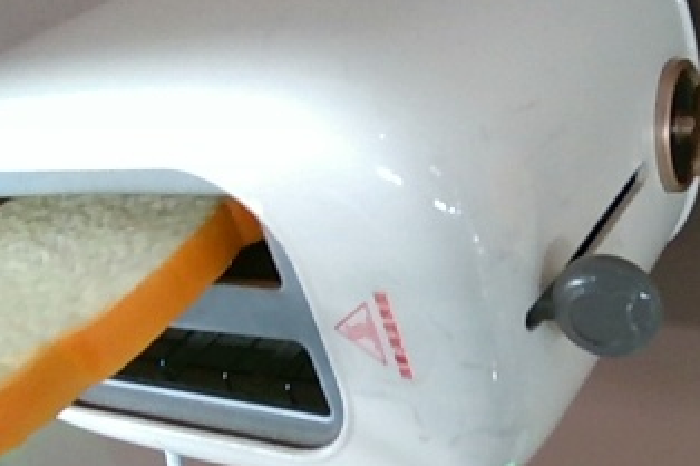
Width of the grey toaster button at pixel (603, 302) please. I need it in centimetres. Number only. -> 2.4
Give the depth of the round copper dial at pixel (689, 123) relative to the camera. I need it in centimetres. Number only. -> 25.7
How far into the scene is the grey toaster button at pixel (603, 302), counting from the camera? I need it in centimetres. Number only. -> 18.1
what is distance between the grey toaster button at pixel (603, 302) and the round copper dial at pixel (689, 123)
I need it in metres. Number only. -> 0.104
